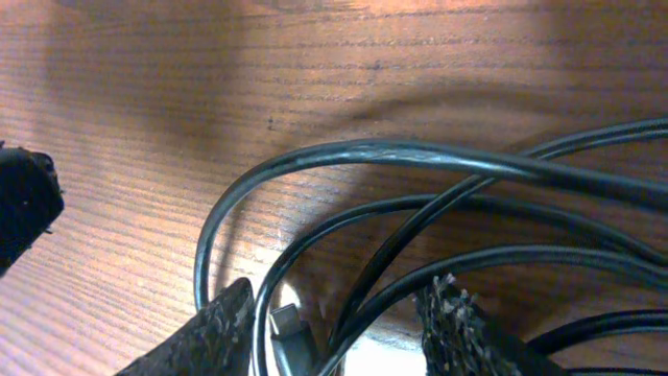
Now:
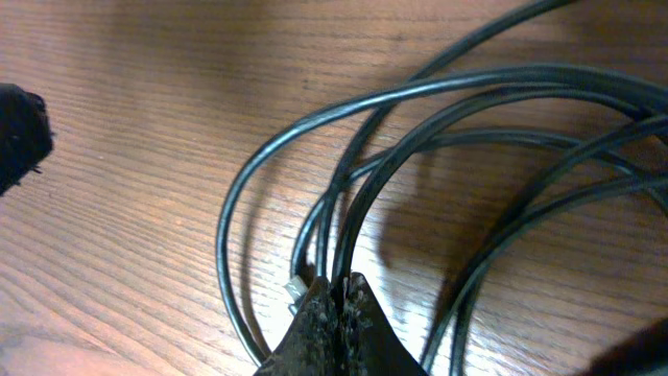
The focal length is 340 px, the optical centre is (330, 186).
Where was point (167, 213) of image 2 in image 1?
[127, 273]
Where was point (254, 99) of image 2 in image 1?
[214, 143]
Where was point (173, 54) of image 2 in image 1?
[124, 93]
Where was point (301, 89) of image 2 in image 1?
[265, 130]
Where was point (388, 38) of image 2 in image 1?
[363, 67]
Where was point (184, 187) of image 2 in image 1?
[143, 244]
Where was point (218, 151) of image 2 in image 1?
[178, 203]
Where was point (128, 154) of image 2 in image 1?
[83, 206]
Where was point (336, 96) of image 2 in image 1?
[306, 138]
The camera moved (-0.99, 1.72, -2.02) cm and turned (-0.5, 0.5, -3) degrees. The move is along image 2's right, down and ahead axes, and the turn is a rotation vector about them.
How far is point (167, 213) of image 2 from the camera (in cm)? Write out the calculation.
Same point in image 1: (127, 273)
Lens distortion: small
Corrected for the turn = (127, 273) rotated by (0.5, -0.5, 3) degrees = (119, 259)
Disparity in x = 119 - 167 = -48 px
Pixels from centre = 119 - 330 = -211 px
Depth = (focal length * move right - pixels from centre * move ahead) / disparity = (340 * (-0.99) - (-211) * (-2.02)) / (-48) = (-336.6 - 426.22) / (-48) = -762.82 / (-48) = 15.9 cm
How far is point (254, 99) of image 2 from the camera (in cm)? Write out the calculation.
Same point in image 1: (214, 143)
Lens distortion: small
Corrected for the turn = (214, 143) rotated by (0.5, -0.5, 3) degrees = (213, 134)
Disparity in x = 213 - 254 = -41 px
Pixels from centre = 213 - 330 = -117 px
Depth = (focal length * move right - pixels from centre * move ahead) / disparity = (340 * (-0.99) - (-117) * (-2.02)) / (-41) = (-336.6 - 236.34) / (-41) = -572.94 / (-41) = 14.0 cm
